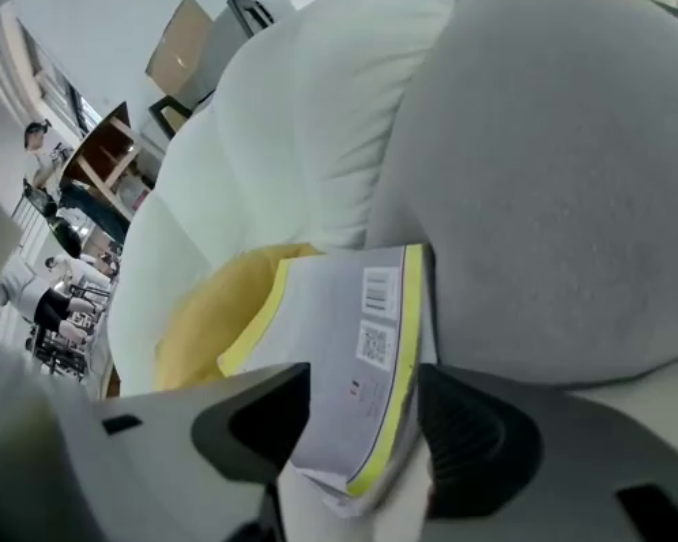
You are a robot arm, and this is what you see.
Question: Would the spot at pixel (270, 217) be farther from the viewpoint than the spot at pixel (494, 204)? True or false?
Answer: True

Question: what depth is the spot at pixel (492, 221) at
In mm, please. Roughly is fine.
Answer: 76 mm

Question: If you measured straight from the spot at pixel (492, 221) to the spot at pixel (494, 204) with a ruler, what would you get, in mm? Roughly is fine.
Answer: 8 mm

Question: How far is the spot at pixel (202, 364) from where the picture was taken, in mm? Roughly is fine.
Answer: 264 mm

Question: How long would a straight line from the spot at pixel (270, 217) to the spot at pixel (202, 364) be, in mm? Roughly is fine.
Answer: 255 mm

